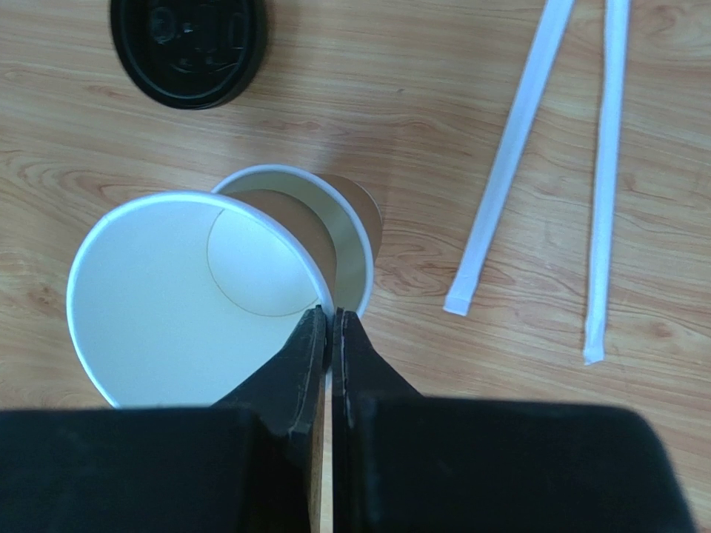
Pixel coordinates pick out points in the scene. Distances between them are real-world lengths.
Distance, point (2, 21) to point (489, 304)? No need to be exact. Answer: 383 mm
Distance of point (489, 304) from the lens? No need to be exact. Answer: 288 mm
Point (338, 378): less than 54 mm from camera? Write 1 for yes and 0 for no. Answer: 0
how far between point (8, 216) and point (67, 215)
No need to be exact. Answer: 61 mm
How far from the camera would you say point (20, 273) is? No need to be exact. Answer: 378 mm
